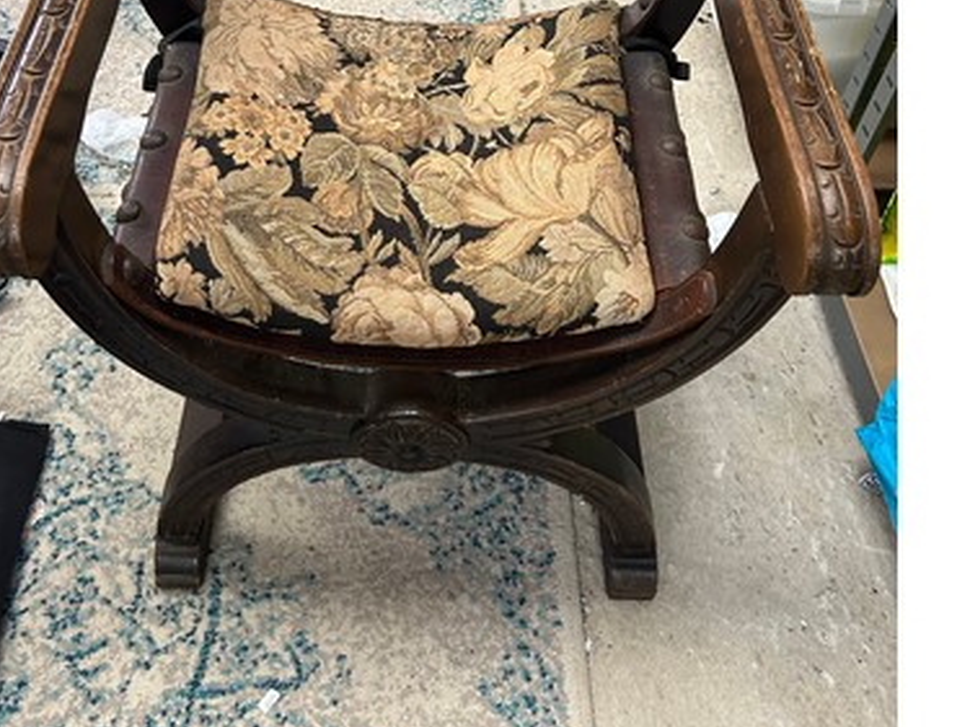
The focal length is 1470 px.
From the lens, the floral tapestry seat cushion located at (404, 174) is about one hundred thirty-eight centimetres away.
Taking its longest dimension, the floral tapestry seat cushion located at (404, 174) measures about forty-three centimetres.
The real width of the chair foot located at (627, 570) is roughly seven centimetres.
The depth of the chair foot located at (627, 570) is one hundred fifty centimetres.
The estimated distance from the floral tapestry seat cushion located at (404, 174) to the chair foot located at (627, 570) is forty-eight centimetres.
